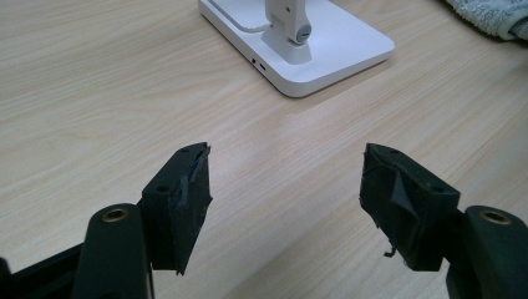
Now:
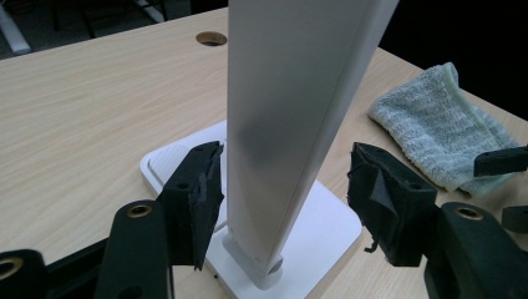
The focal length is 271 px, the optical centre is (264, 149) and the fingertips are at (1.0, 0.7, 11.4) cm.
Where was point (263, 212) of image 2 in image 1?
out of view
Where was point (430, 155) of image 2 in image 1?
[485, 2]
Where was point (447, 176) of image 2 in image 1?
[501, 15]
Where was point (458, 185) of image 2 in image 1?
[513, 23]
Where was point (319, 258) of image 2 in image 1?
[346, 56]
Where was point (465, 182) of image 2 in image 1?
[522, 19]
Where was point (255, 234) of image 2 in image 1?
out of view
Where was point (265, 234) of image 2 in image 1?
out of view
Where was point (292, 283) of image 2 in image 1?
[318, 65]
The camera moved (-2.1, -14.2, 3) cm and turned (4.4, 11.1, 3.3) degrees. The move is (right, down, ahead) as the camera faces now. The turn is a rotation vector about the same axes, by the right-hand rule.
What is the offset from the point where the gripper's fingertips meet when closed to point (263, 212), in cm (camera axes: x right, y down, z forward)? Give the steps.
Match in image 1: out of view, so can't triangulate
Depth by eye ≈ 11.1 cm
Right of the camera = (x − centre x) × depth / focal length = (263 − 264) × 11.1 / 271 = 0.0 cm
Down from the camera = (y − centre y) × depth / focal length = (212 − 149) × 11.1 / 271 = 2.6 cm
Offset = (right, down, depth) − fingertips = (0.0, 2.6, 11.1) − (1.0, 0.7, 11.4) = (-1.0, 1.9, -0.3) cm
Would closing now pinch that exact spot? maybe
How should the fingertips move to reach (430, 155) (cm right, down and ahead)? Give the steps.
Match in image 1: (485, 2)
Lens distortion: small
With the camera's turn undone = (485, 2) rotated by (-4.4, -11.1, -3.3) degrees = (396, 34)
Shift in y = 34 − 155 = -121 px
Pixels from centre = 34 − 149 = -115 px
Depth = (focal length × move down − pixels from centre × move ahead) / shift = (271 × (-14.2) − (-115) × 3) / (-121) = (-3848.2 − (-345)) / (-121) = -3503.2 / (-121) = 29.0 cm
Right of the camera ≈ 18.0 cm
Down from the camera ≈ 0.6 cm
Offset = (right, down, depth) − fingertips = (18.0, 0.6, 29.0) − (1.0, 0.7, 11.4) = (17.0, -0.1, 17.6) cm
Would closing now pinch that exact spot? no
